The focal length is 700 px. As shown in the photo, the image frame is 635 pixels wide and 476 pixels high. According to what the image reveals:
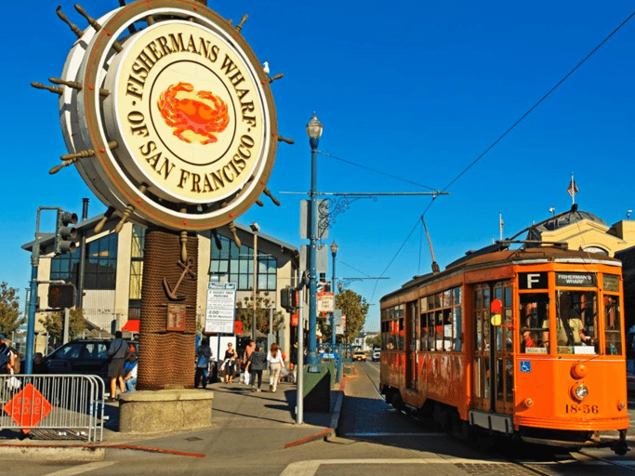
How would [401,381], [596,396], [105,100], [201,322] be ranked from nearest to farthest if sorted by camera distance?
[596,396] → [105,100] → [401,381] → [201,322]

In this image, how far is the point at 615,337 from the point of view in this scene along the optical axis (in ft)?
34.7

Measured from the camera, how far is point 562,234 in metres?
58.7

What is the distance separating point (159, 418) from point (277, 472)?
388 cm

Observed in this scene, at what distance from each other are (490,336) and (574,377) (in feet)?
4.91

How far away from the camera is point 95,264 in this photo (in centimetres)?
5369

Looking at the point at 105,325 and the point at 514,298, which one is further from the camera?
the point at 105,325

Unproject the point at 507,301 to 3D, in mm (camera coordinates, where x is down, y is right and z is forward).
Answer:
(991, 2949, 10988)

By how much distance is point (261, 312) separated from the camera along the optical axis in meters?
47.4

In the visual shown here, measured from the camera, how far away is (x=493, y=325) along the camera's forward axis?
443 inches

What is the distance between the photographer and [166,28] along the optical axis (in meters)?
13.0

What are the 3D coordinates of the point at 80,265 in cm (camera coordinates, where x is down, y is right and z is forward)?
(205, -1768, 5215)

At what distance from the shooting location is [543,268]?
1064cm

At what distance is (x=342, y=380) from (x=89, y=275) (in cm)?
2756

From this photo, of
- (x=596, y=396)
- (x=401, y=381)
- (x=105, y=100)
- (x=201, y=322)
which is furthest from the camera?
(x=201, y=322)

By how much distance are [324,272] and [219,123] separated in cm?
688

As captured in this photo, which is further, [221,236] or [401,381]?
[221,236]

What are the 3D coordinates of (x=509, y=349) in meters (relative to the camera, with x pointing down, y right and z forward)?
(1.70, 2.92, 10.78)

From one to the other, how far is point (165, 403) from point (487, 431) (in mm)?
5754

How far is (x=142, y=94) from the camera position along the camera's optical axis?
41.3 ft

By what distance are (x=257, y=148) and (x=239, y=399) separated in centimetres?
827

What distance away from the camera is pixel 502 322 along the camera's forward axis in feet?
35.9
